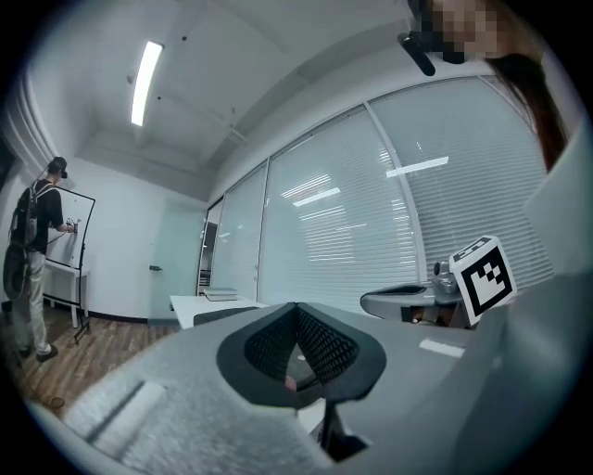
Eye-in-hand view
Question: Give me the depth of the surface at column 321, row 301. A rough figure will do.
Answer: 30 inches

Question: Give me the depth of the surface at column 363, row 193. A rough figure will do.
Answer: 29 inches

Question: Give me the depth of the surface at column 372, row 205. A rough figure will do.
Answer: 27 inches

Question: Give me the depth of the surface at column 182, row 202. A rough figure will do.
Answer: 93 inches

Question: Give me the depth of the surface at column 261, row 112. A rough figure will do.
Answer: 74 inches

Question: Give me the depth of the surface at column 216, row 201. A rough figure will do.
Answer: 97 inches

